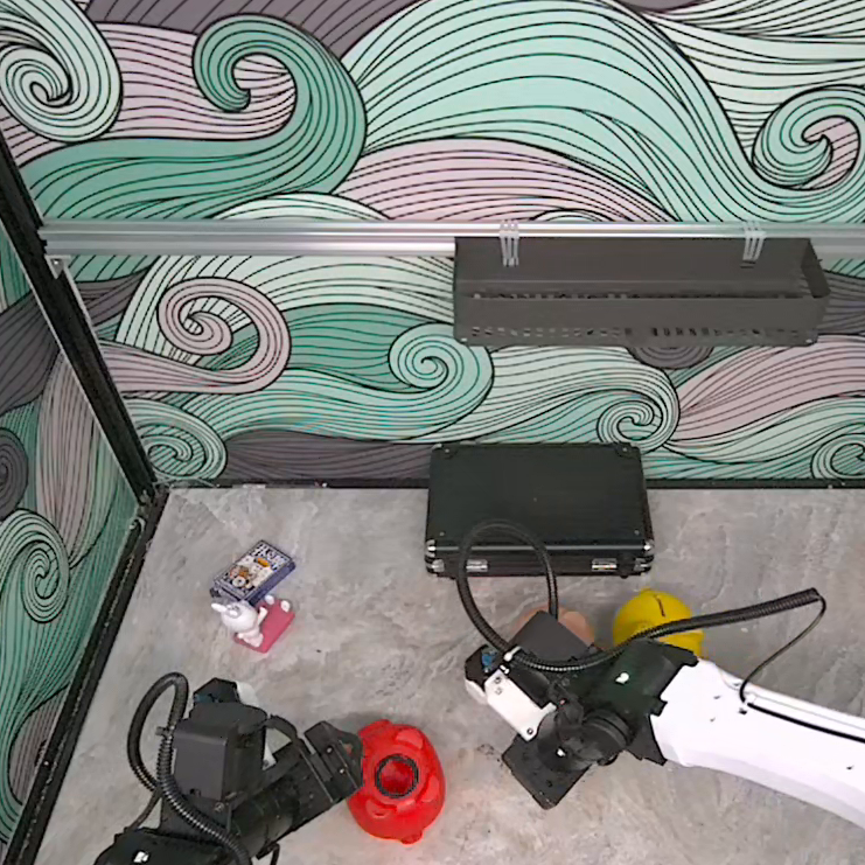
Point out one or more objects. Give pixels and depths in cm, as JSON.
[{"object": "black case", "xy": [531, 509], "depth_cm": 114.5}, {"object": "card box", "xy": [263, 566], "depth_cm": 112.2}]
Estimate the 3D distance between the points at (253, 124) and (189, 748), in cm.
66.6
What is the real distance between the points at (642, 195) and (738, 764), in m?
0.669
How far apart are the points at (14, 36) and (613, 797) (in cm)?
98.2
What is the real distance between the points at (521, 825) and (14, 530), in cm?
65.9
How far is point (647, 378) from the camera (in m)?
1.169
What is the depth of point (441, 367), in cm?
114.4
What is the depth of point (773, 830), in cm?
90.7
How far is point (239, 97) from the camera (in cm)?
87.1
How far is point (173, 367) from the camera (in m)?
1.142
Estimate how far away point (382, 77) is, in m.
0.859
